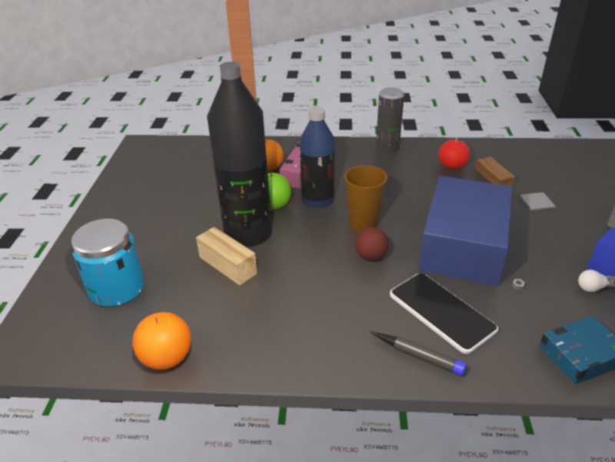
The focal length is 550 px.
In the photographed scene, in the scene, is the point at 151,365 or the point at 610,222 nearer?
the point at 151,365

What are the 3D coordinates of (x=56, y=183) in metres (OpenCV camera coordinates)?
(-1.066, -0.201, 2.339)

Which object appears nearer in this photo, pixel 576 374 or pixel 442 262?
pixel 576 374

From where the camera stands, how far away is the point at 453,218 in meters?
0.890

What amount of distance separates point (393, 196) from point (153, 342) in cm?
56.1

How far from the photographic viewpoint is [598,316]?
0.822m

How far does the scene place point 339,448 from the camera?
135.4 cm

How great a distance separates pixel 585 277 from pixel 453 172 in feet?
1.240

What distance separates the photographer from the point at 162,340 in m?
0.721

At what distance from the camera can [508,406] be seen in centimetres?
71.3

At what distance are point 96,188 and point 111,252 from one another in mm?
378

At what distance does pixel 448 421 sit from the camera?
4.613ft

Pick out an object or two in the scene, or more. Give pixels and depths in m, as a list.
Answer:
- tile (537, 201): 1.053 m
- jar (108, 262): 0.803 m
- marker (423, 353): 0.755 m
- bottle (240, 159): 0.861 m

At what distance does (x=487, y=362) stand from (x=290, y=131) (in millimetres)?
2044

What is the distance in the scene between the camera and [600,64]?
99.72 inches

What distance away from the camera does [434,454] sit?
1336 mm

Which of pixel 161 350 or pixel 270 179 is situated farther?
pixel 270 179

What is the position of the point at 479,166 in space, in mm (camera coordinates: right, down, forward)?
(355, -133, 1137)
